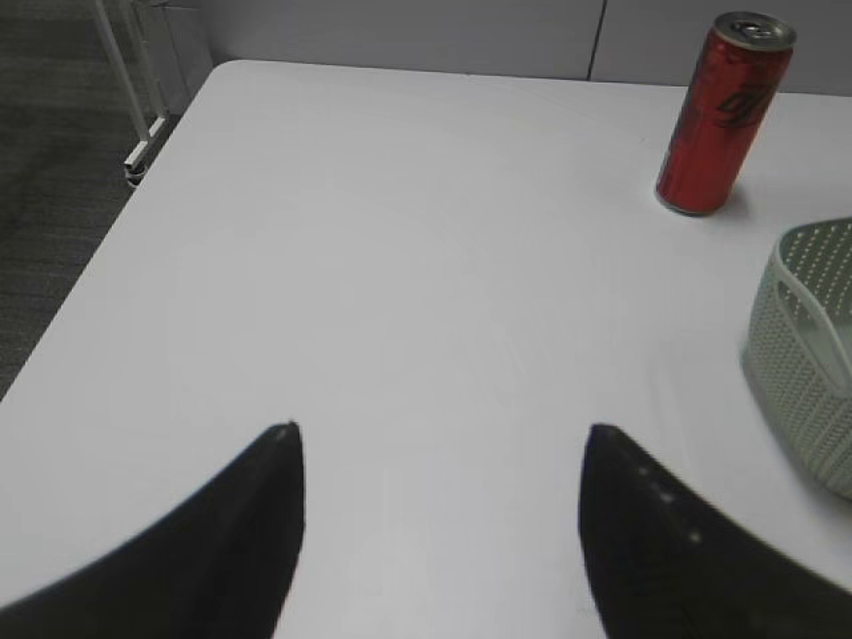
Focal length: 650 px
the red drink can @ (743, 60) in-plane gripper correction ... right by 20.2 centimeters, up by 6.9 centimeters
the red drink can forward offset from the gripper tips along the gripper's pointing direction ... 36.1 centimeters
